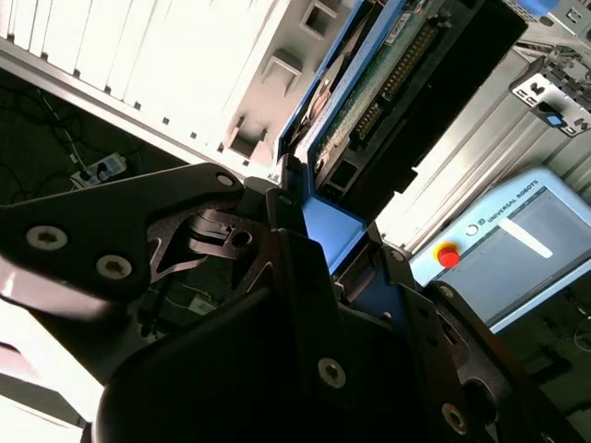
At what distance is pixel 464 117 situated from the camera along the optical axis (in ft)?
1.567

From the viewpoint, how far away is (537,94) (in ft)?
1.083

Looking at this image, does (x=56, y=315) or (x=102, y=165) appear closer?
(x=56, y=315)

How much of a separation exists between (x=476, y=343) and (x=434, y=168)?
448 millimetres

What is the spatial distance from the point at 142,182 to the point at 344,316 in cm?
6.0

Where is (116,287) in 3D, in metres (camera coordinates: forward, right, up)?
(0.065, -0.032, -0.012)

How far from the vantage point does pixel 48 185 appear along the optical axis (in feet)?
4.797

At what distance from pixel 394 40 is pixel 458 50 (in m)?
0.027

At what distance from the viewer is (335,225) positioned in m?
0.133

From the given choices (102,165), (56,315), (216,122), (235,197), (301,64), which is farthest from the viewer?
(102,165)

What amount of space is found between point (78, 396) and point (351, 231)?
95 mm

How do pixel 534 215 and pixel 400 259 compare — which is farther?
pixel 534 215

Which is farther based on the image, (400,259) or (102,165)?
(102,165)

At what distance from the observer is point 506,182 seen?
49.1cm

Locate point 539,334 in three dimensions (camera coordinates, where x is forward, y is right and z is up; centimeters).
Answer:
(184.5, 125.4, -58.9)

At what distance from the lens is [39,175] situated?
4.732ft

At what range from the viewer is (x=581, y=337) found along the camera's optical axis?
1.804 metres

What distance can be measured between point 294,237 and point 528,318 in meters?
2.118

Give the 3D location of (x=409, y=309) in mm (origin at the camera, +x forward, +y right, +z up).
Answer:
(97, 31, -24)

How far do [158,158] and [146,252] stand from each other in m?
1.439

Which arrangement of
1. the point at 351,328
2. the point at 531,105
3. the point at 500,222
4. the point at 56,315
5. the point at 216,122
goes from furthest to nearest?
the point at 500,222 → the point at 216,122 → the point at 531,105 → the point at 351,328 → the point at 56,315

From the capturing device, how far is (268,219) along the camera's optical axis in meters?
0.108

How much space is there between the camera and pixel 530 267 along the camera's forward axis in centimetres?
56.0
